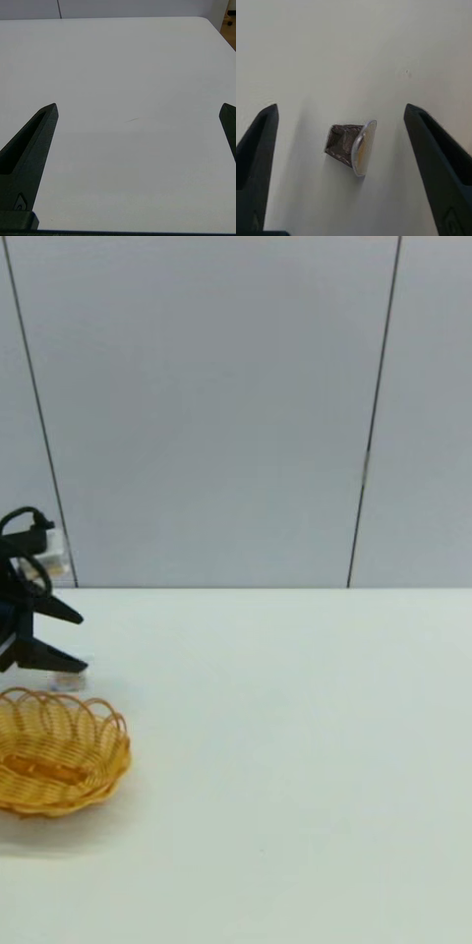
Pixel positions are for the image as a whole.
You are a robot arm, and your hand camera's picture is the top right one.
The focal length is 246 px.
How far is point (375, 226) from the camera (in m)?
0.167
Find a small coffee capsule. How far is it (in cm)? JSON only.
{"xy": [350, 147], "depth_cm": 15.0}
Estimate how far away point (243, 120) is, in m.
0.190
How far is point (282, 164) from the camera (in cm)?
18.2
